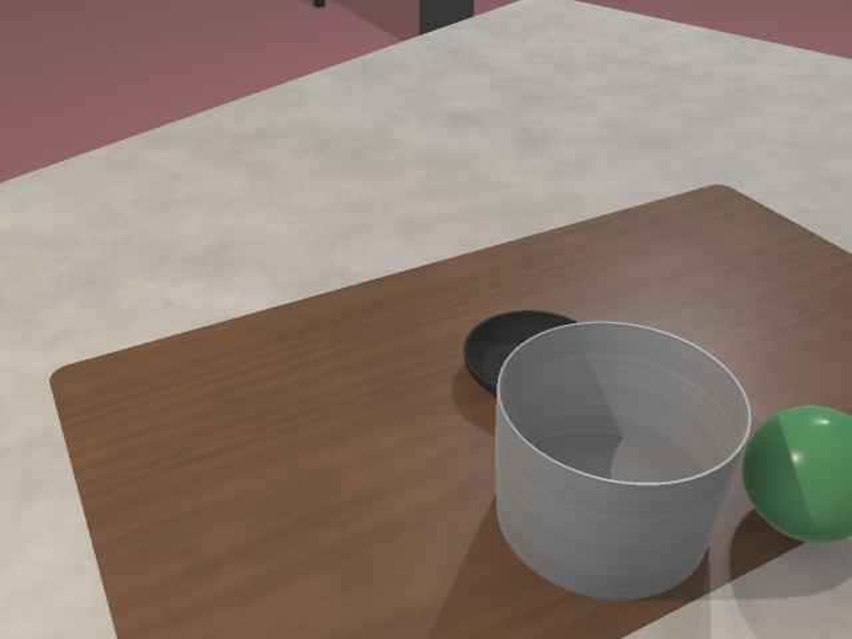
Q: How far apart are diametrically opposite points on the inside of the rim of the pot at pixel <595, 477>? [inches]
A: 4.3
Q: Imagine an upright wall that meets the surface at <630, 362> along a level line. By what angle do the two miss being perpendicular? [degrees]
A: 88
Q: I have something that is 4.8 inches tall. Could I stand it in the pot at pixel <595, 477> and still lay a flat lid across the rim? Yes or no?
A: No.
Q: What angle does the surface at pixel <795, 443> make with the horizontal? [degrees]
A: 36
